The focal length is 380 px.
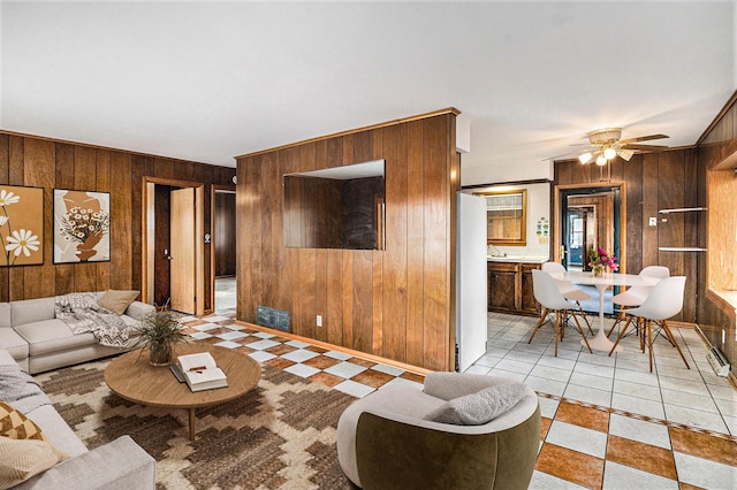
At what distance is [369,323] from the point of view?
399 centimetres

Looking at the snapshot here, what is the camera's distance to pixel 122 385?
2445 mm

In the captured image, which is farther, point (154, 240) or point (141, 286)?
point (154, 240)

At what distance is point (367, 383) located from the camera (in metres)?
3.31

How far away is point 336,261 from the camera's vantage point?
4266mm

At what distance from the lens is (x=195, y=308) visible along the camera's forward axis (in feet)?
19.5

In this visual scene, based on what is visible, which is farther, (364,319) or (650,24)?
(364,319)

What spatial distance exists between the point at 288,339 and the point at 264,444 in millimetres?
2358

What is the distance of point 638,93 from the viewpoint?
9.92 feet

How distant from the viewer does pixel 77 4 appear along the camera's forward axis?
183 centimetres

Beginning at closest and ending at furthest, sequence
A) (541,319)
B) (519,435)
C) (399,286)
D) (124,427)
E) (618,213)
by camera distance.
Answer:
(519,435) < (124,427) < (399,286) < (541,319) < (618,213)

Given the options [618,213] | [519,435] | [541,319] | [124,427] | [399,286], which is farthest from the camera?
[618,213]

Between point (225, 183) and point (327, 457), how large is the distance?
5.08 m

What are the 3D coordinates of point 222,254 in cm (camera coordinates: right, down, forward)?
(-410, 28, 1058)

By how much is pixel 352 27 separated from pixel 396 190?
185 centimetres

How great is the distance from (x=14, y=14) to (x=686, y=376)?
18.0 feet

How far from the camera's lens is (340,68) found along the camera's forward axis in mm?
2533

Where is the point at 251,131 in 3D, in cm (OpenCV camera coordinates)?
(-127, -124, 410)

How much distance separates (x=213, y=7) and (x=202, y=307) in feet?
16.4

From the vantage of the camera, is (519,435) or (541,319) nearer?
(519,435)

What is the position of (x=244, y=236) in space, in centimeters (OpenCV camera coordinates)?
(-177, -12, 538)

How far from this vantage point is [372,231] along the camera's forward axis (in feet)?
12.9

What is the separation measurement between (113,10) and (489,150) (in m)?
4.39
